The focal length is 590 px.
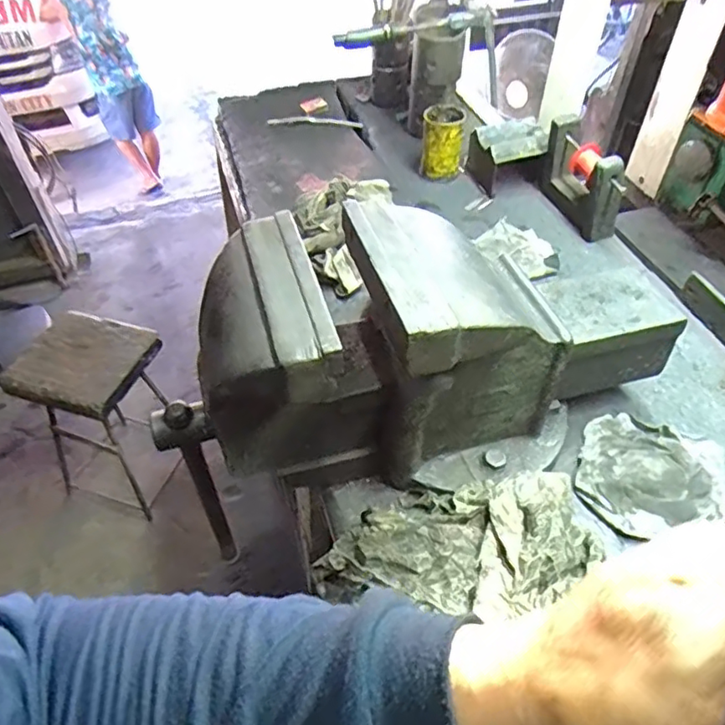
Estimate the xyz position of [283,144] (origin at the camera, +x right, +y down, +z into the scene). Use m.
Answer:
(-0.158, -0.436, 1.185)

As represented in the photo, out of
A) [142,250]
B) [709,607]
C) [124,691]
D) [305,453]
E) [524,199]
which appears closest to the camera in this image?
[709,607]

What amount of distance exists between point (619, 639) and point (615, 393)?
0.634 metres

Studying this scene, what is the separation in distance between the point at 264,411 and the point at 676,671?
0.430m

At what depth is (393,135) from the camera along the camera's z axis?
1233 millimetres

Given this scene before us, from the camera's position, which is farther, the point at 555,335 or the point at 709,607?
the point at 555,335

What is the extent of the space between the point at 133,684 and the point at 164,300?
1898mm

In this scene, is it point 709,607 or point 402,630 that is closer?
point 709,607

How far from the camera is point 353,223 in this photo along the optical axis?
56.7cm

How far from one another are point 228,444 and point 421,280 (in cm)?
24.6

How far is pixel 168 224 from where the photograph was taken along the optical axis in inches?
91.11

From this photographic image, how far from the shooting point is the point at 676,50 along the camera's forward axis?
4.281 ft

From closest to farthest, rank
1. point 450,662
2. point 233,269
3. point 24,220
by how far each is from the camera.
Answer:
point 450,662 → point 233,269 → point 24,220

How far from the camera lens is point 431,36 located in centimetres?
101.0

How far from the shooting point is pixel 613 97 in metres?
2.457

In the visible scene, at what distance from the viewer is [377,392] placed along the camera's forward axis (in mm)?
581

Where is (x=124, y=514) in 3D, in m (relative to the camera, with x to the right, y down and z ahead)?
(-0.627, 0.400, 1.561)

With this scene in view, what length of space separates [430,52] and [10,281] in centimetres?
172.3

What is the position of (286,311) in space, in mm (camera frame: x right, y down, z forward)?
(-61, -41, 478)

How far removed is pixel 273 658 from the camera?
0.244 m

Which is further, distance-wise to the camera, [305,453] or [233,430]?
[305,453]

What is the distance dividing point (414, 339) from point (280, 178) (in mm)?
774

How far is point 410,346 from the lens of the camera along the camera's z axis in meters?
0.469
